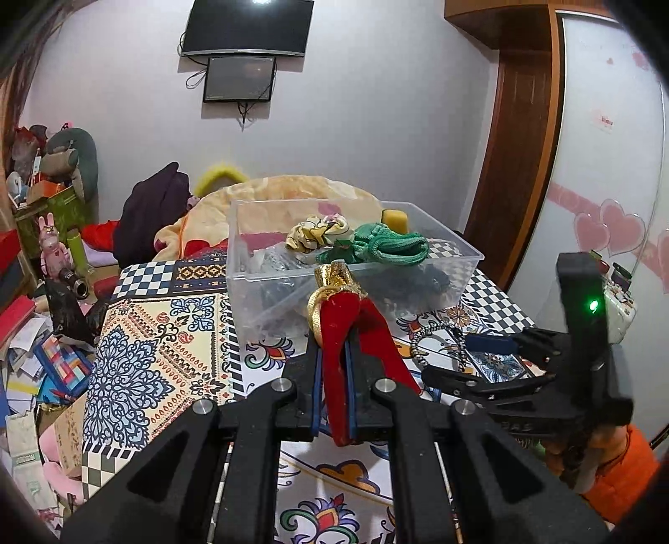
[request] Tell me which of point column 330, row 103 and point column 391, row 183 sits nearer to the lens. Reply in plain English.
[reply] Checking point column 330, row 103 against point column 391, row 183, the one with less depth is point column 330, row 103.
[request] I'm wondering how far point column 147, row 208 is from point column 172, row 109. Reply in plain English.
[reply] The distance separating point column 172, row 109 and point column 147, row 208 is roughly 35.7 inches.
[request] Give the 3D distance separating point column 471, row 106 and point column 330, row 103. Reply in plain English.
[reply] distance from point column 471, row 106 to point column 330, row 103 is roughly 52.8 inches
